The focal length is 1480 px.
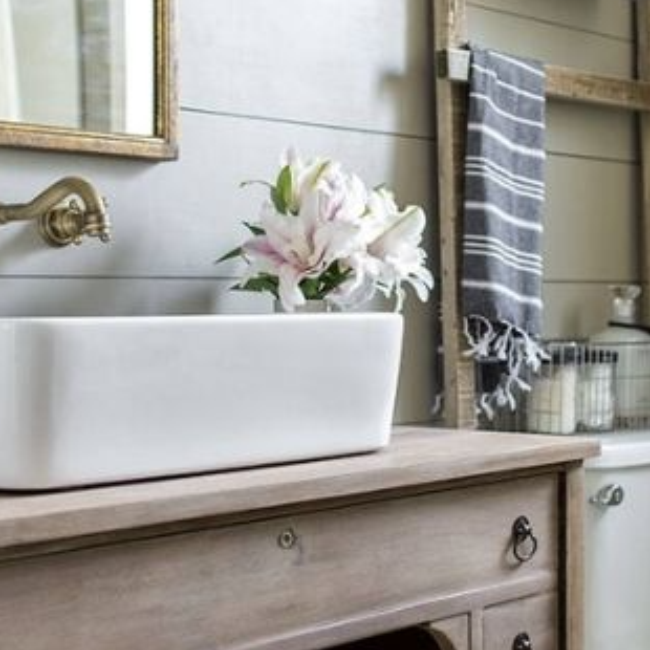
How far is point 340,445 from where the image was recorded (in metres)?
1.46

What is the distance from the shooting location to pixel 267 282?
168 centimetres

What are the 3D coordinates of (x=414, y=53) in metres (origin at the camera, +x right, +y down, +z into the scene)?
(0.13, -0.39, 2.12)

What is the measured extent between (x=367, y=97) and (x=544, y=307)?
19.8 inches

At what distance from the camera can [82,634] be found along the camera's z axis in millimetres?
1166

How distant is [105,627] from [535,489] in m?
0.61

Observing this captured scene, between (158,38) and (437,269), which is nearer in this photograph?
(158,38)

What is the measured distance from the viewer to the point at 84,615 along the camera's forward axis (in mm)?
1167

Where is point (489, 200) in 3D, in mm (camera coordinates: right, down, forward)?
(232, -176, 2083)

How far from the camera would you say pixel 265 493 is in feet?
4.15

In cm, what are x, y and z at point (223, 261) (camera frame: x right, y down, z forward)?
(-12, -8, 179)

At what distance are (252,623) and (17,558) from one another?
0.84 feet

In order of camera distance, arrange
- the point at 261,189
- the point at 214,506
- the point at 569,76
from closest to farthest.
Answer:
the point at 214,506, the point at 261,189, the point at 569,76

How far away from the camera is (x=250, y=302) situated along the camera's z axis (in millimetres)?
1896

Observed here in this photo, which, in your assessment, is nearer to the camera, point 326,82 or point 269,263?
point 269,263

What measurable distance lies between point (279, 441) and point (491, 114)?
2.85 ft

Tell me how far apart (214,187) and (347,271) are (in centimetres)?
27

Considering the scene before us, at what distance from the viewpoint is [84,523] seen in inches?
44.4

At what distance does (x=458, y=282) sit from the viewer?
6.90 feet

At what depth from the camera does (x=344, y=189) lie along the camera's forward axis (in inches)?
64.2

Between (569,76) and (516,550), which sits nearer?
(516,550)

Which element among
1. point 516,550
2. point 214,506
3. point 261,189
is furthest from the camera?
point 261,189

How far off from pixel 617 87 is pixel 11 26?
1140 mm
